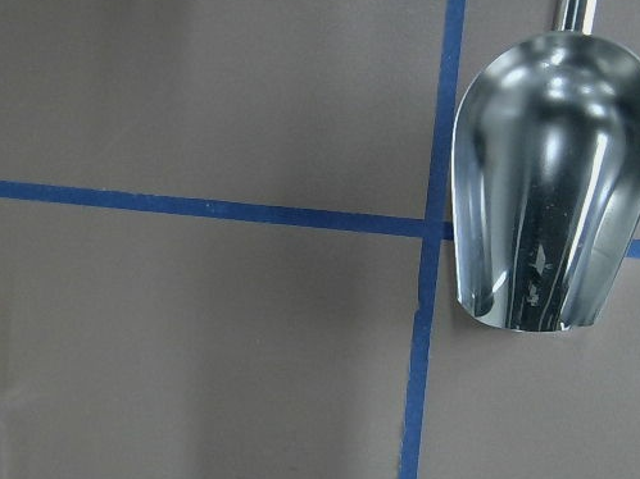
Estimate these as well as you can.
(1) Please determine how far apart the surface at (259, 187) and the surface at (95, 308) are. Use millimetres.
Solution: 118 millimetres.
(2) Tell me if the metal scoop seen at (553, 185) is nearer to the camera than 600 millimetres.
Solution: Yes.
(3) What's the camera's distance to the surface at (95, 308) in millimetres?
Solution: 348 millimetres.
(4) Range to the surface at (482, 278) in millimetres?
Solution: 300 millimetres.
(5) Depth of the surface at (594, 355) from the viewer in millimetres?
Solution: 308 millimetres.
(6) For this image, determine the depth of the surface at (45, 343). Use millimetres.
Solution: 351 millimetres.
